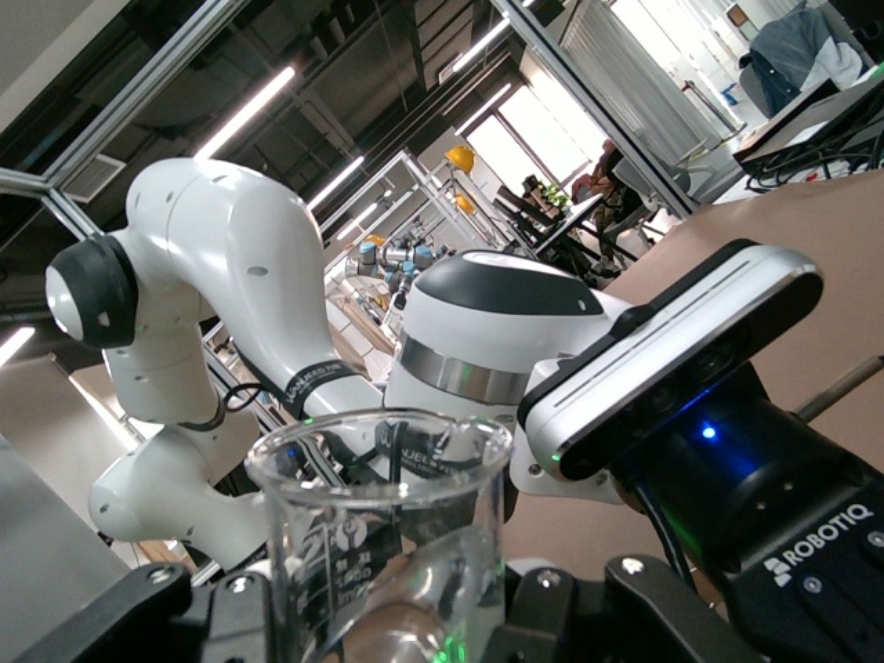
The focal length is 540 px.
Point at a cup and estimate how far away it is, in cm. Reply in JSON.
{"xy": [384, 497], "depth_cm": 9.2}
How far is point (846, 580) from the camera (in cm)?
14.5
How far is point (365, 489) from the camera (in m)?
0.094
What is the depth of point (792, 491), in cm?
15.6
